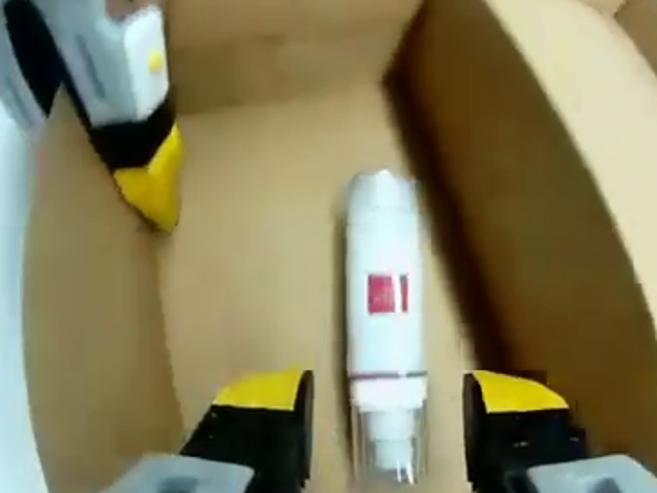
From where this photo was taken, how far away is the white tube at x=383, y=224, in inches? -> 6in
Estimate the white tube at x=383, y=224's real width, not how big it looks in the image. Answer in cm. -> 3cm
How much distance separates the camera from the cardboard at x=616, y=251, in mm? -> 88mm
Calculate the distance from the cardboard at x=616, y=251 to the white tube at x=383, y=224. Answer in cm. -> 9cm
